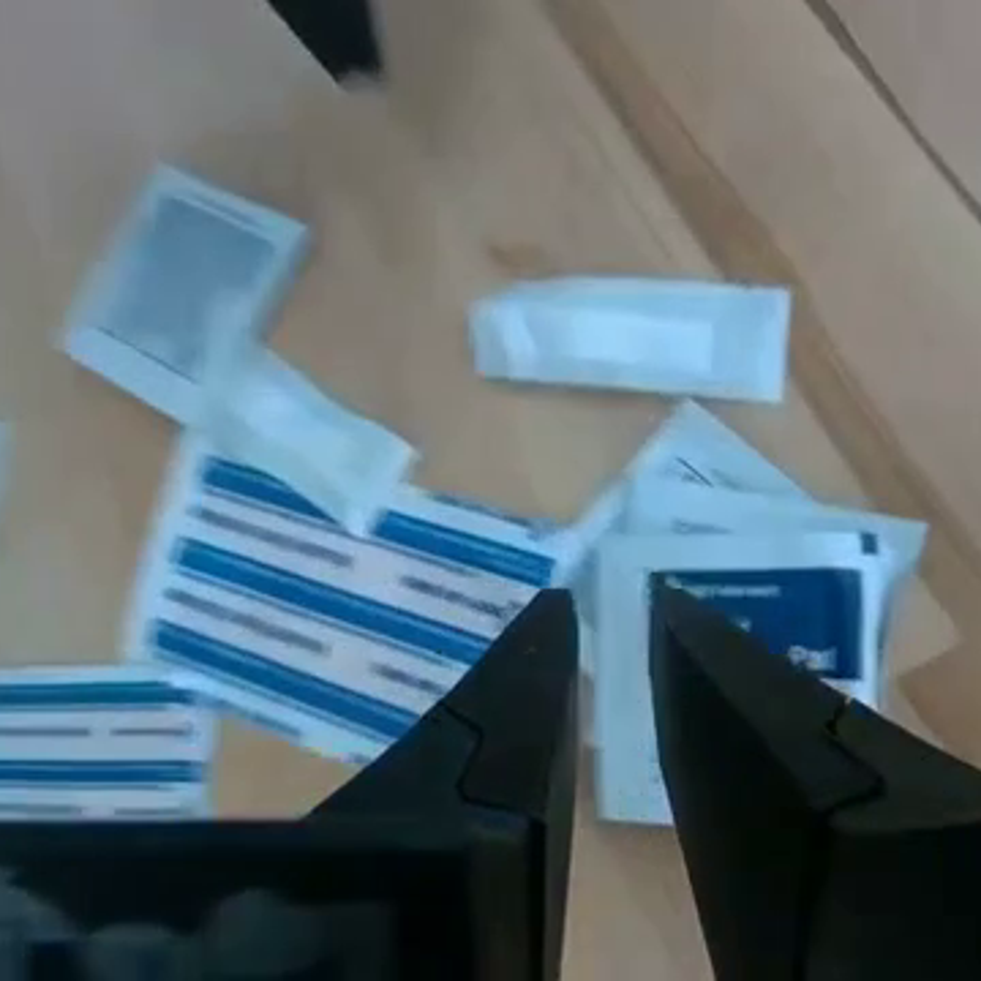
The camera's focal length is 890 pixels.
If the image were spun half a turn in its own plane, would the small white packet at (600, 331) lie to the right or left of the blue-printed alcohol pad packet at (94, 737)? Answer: left
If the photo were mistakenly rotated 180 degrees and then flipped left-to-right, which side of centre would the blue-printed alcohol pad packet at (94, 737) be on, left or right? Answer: left
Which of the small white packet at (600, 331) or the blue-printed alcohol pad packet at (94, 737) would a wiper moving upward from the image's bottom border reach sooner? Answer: the blue-printed alcohol pad packet
